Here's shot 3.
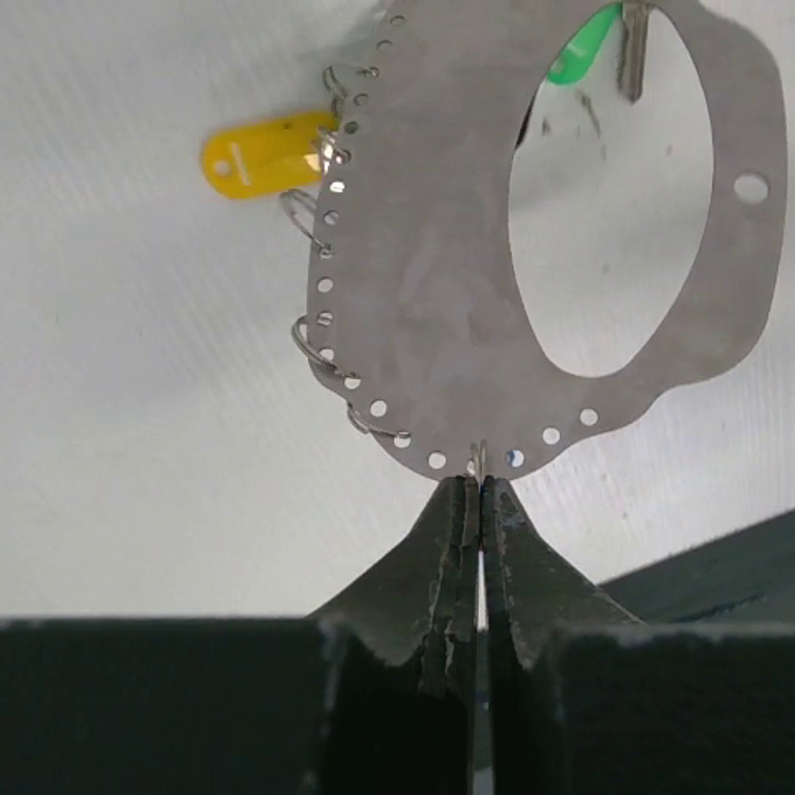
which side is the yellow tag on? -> left
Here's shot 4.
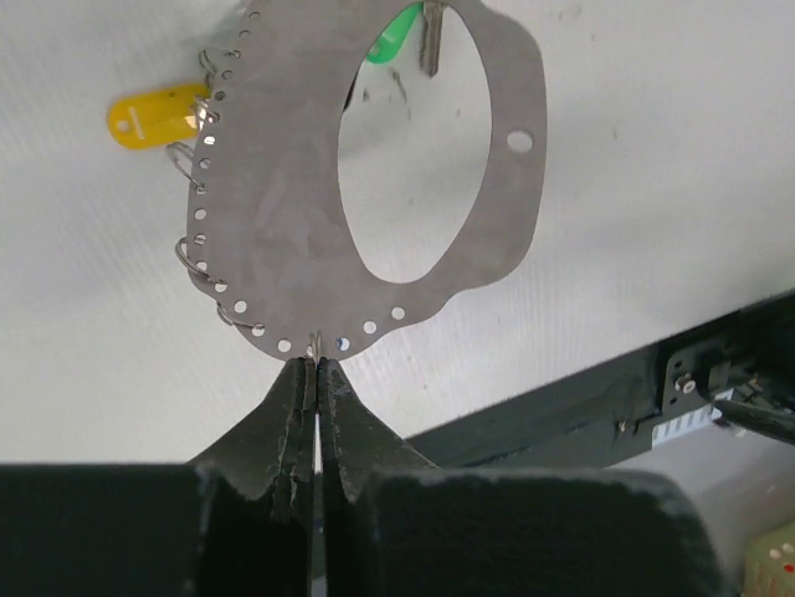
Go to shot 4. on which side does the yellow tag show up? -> left
